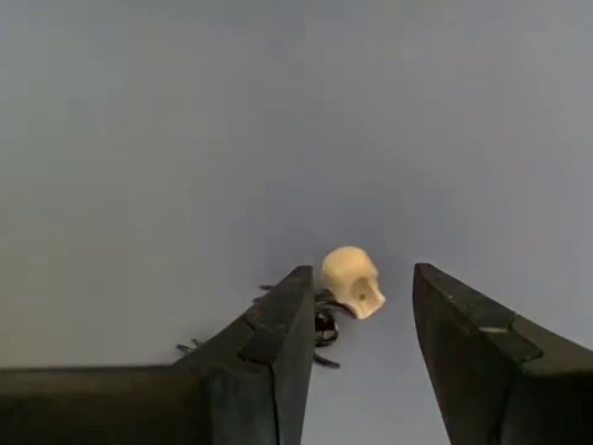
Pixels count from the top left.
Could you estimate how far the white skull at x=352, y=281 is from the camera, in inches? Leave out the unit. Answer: 4.6
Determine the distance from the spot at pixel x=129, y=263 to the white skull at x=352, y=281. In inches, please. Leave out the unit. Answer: 2.8
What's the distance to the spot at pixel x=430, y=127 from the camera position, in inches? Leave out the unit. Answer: 4.9
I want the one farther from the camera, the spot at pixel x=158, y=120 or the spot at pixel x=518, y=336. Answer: spot at pixel x=158, y=120
